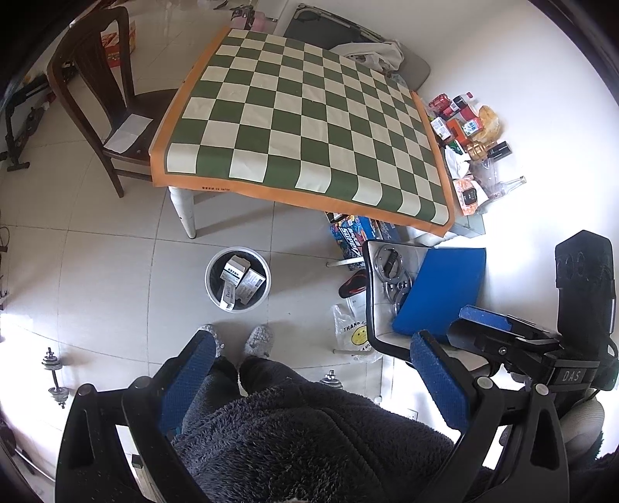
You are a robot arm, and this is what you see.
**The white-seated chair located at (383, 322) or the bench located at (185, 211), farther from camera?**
white-seated chair

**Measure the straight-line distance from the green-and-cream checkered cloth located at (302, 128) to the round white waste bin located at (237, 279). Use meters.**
0.587

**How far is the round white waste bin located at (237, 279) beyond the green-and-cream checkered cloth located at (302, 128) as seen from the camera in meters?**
0.351

